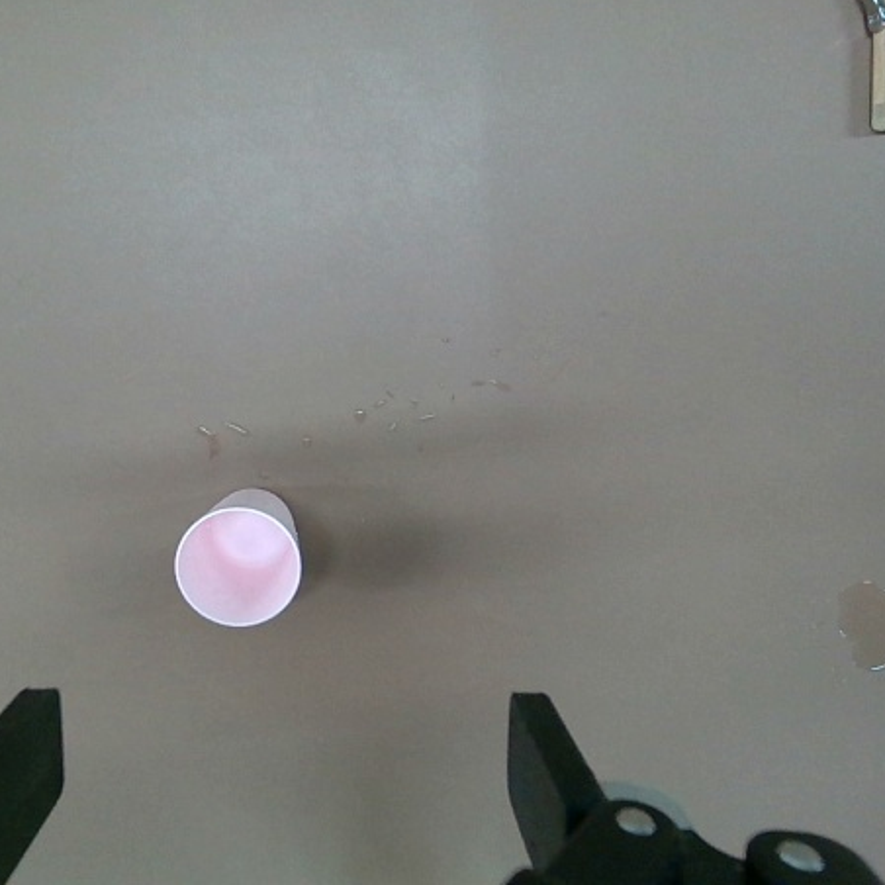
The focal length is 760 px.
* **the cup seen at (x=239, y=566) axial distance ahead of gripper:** 360 millimeters.
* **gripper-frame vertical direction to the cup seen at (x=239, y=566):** Down.
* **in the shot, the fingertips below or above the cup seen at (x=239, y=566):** Below.
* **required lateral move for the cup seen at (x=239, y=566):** Left.
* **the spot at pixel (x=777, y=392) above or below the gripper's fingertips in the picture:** Above.
